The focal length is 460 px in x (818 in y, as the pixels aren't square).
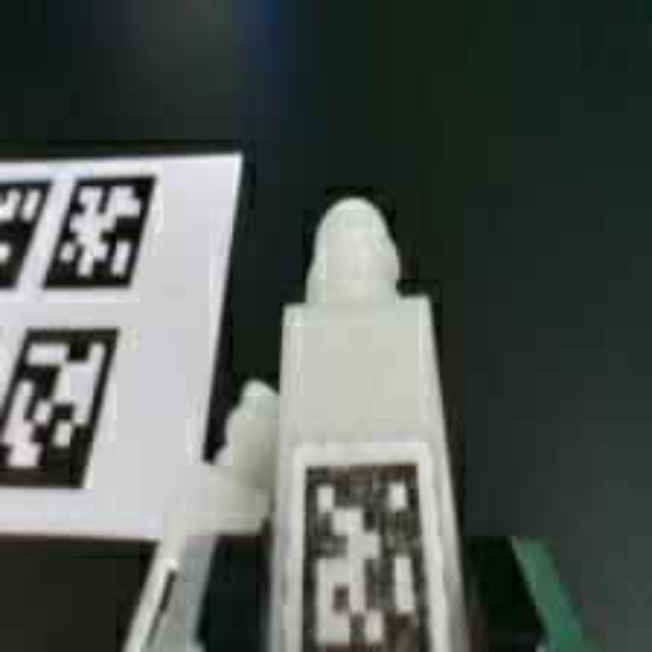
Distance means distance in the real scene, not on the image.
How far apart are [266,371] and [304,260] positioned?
0.129ft

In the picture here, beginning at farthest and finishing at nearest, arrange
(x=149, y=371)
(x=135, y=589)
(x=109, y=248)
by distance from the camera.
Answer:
(x=109, y=248), (x=149, y=371), (x=135, y=589)

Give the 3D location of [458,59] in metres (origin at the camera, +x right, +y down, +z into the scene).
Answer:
(0.076, -0.087, 0.274)

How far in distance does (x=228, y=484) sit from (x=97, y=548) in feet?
0.209

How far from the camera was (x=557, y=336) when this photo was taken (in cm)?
19.6

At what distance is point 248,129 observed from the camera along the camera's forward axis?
26.0 centimetres

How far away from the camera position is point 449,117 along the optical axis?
0.254 metres

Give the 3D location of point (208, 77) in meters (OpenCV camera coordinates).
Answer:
(-0.075, -0.084, 0.282)

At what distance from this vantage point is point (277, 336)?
0.669 ft

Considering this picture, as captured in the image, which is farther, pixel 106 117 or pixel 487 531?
pixel 106 117

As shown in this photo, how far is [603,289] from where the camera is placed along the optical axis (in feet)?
0.667

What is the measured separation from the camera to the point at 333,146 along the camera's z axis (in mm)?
250

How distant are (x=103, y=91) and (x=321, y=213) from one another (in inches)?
5.99

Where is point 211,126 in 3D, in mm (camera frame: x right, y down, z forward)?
(-68, -62, 263)

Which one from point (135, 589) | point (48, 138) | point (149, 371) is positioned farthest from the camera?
point (48, 138)

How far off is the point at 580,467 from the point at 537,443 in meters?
0.016

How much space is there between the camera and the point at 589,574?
159 millimetres

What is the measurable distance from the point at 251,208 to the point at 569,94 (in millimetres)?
178

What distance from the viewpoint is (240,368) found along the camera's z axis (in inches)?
7.82

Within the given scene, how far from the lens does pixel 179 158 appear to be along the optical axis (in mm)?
253

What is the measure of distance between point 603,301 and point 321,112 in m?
0.152

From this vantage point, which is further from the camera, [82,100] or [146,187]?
[82,100]

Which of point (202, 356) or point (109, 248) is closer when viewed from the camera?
point (202, 356)
